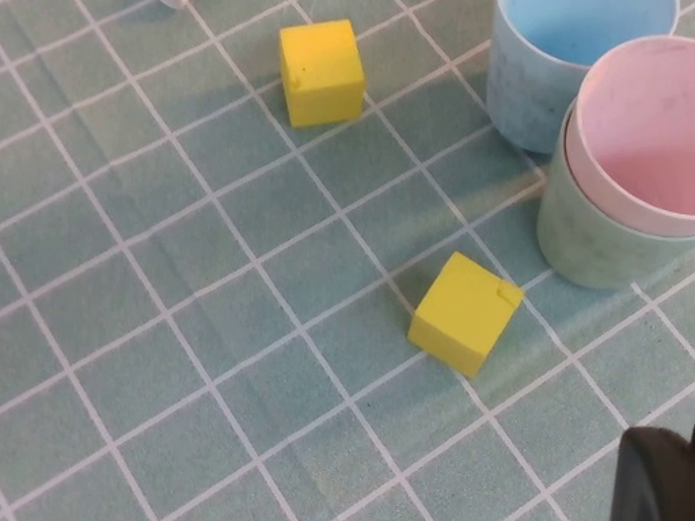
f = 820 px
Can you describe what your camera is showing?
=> Two yellow blocks sit on a grey-green surface with a grid of pale lines, near a blue cup and a pink cup nested in a green one, with a dark object at the lower right edge.
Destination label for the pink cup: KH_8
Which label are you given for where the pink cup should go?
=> The pink cup should go to KH_8.
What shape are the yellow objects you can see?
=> Roughly cube-shaped
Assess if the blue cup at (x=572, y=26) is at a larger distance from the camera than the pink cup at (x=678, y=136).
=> yes
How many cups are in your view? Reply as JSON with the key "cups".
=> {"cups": 3}
